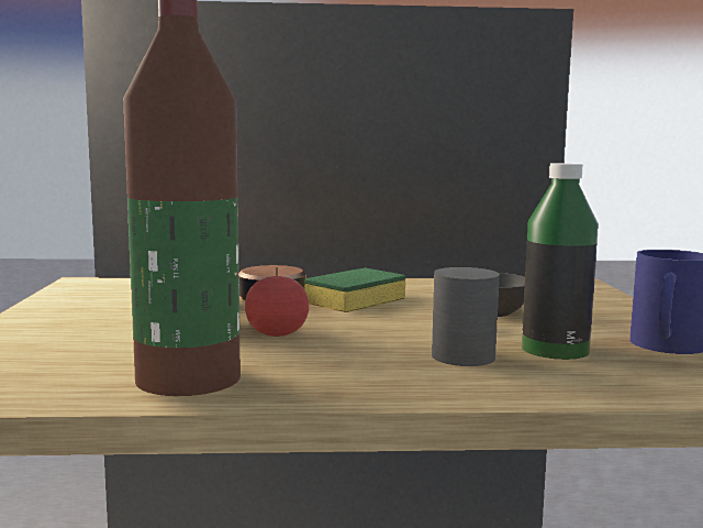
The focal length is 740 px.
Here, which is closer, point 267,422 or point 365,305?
point 267,422

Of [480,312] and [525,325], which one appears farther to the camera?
[525,325]

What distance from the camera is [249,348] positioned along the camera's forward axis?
721 millimetres

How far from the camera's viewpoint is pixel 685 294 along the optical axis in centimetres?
70.7

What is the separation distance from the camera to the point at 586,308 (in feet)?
2.275

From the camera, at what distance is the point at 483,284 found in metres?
0.661

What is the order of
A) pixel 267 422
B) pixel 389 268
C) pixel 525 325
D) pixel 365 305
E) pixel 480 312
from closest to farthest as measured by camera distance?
1. pixel 267 422
2. pixel 480 312
3. pixel 525 325
4. pixel 365 305
5. pixel 389 268

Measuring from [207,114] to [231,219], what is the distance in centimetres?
8.5

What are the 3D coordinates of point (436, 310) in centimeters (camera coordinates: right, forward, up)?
(7.9, 68.3, -4.3)

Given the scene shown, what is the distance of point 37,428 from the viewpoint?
21.30 inches

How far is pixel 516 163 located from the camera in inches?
49.75

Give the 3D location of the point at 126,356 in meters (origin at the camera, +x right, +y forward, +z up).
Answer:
(-0.210, 0.688, -0.087)

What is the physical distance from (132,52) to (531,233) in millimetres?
790

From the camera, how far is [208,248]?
575 millimetres

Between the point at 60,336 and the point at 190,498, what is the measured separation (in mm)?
680

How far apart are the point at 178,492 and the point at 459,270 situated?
859 mm

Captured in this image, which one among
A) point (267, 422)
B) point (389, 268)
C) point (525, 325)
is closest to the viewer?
point (267, 422)

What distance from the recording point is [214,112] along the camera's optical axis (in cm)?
56.3

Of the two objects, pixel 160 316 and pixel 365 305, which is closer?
pixel 160 316

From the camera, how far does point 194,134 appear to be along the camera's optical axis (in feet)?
1.824

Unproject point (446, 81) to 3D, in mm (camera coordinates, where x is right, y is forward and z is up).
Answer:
(159, 1233, 304)

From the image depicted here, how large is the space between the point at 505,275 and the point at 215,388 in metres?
0.438

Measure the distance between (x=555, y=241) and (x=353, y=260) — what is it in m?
0.626
